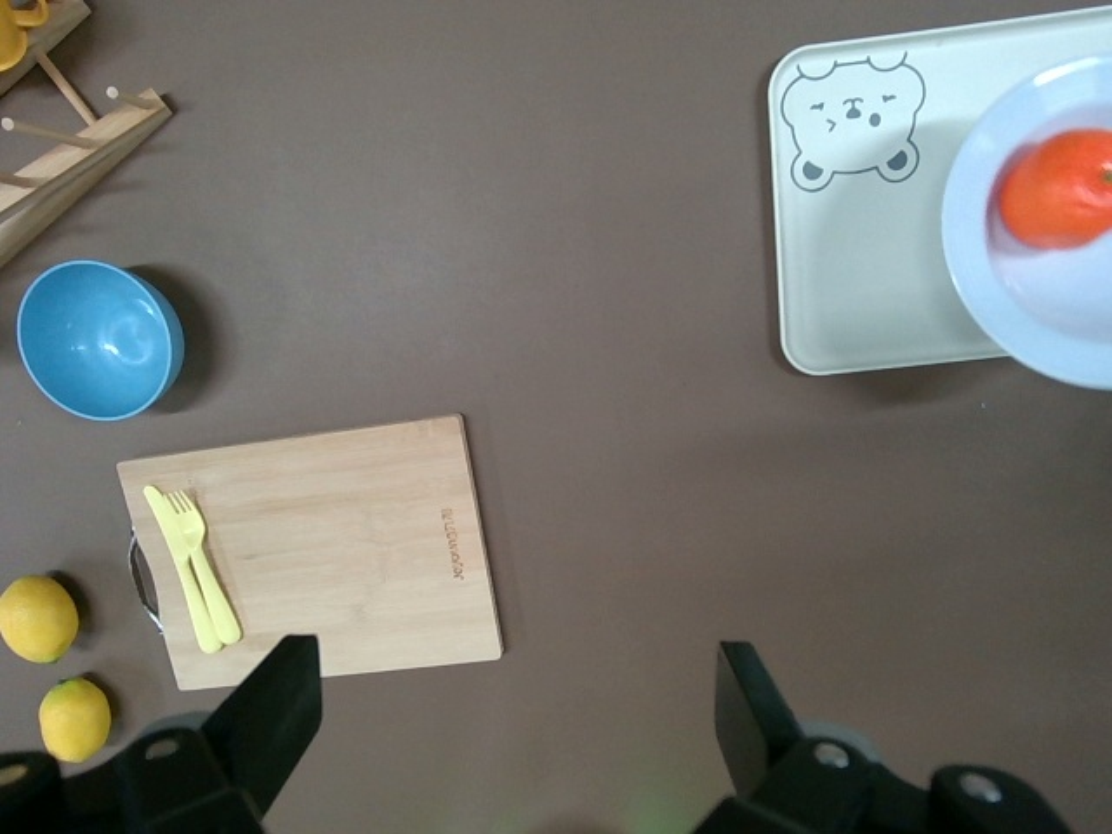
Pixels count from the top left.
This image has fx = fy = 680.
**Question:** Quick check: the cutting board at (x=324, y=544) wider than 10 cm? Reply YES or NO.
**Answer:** YES

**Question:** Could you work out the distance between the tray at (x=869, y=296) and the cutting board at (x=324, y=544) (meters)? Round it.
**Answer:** ~0.54 m

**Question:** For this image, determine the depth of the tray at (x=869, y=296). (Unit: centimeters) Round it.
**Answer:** ~57 cm

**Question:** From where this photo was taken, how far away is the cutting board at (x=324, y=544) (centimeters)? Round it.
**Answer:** ~63 cm

